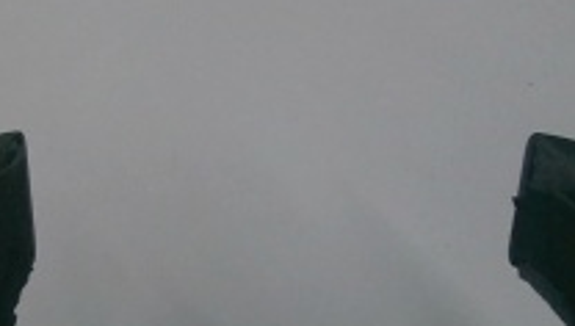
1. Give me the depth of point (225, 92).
0.198 m
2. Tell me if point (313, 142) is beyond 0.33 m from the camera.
nope
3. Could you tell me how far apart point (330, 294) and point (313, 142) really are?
0.053 m
